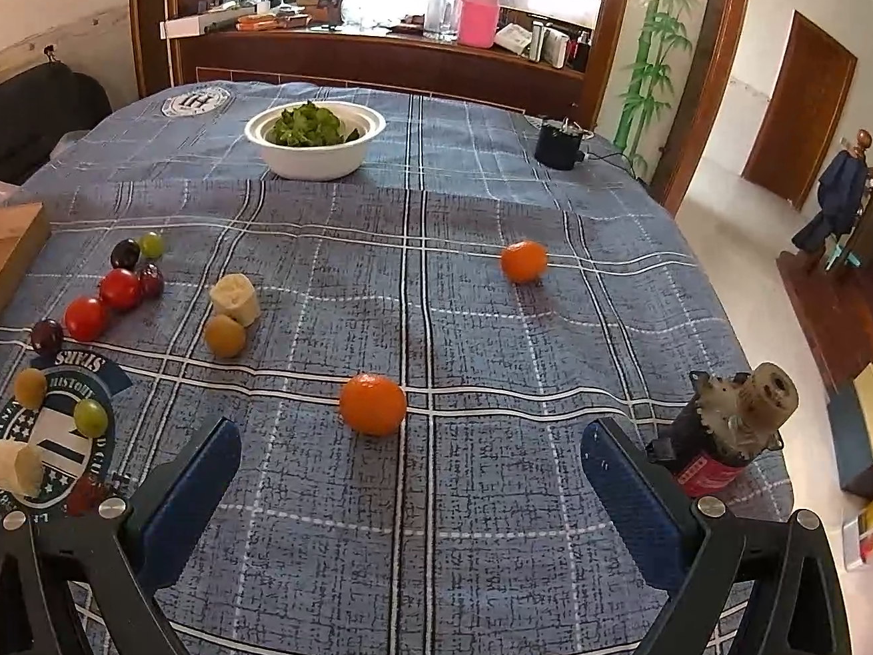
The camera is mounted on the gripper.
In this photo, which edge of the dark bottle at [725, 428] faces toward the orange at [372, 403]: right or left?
Left.
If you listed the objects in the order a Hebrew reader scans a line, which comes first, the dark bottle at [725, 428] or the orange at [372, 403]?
The dark bottle.
